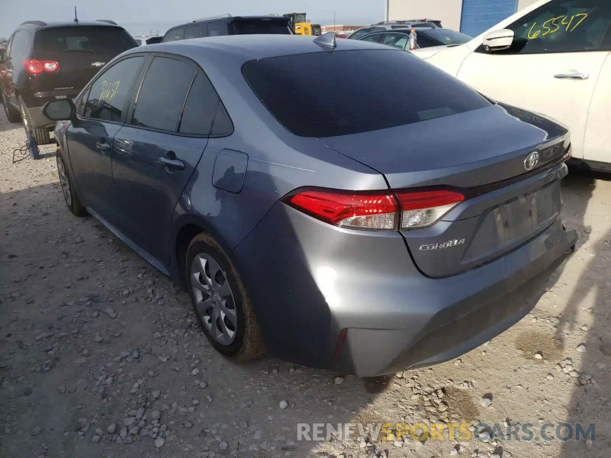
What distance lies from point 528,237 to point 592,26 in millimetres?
3027

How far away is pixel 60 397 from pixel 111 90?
2152mm

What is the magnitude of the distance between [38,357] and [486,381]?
95.5 inches

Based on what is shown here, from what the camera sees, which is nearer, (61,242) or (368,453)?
(368,453)

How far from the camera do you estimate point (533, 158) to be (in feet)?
6.64

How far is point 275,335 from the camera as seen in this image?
2.16m

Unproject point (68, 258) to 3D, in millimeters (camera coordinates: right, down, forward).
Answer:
(-1923, 240, 3996)

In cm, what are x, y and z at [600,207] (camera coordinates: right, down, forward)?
(255, -18, 426)

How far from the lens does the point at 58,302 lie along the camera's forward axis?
11.0ft

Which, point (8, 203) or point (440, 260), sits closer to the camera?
point (440, 260)

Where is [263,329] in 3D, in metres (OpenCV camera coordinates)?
(-0.19, 0.45, 2.22)

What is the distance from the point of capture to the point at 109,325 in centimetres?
306

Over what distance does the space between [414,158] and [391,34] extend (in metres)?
9.91

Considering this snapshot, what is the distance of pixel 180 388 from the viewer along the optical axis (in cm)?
250

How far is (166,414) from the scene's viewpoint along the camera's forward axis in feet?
7.68

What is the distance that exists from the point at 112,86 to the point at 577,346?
3.43m

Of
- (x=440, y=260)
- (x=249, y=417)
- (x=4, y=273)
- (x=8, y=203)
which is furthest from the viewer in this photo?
(x=8, y=203)

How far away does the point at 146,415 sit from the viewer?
92.0 inches

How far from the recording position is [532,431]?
213 cm

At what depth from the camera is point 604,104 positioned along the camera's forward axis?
3971mm

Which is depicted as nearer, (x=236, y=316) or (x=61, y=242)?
(x=236, y=316)

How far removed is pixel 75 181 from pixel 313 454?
330cm

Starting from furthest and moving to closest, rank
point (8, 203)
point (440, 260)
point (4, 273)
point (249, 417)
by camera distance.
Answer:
point (8, 203)
point (4, 273)
point (249, 417)
point (440, 260)
